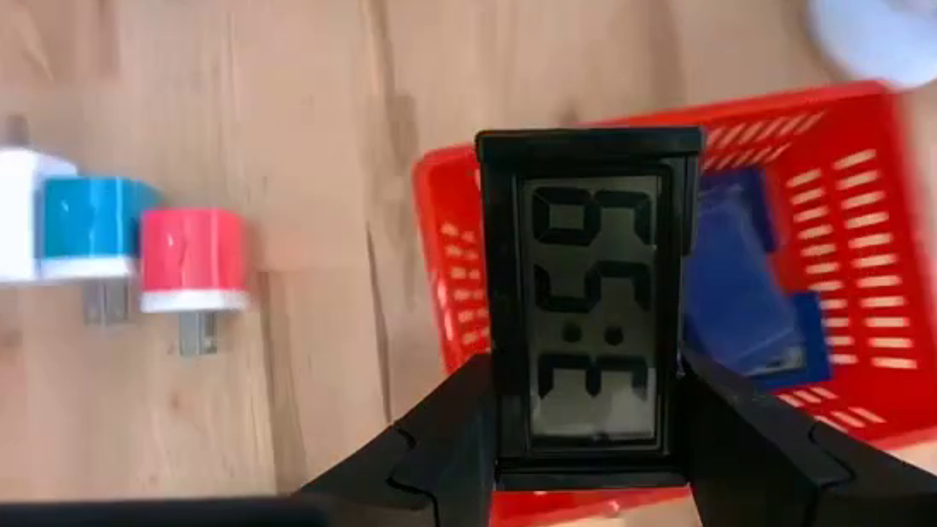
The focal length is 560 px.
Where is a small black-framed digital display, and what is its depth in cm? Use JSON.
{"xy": [587, 189], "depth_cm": 9.1}
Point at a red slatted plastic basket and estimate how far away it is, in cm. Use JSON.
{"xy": [823, 137], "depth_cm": 19.4}
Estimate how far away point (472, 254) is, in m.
0.184
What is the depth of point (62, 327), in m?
0.211
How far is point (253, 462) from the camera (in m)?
0.214
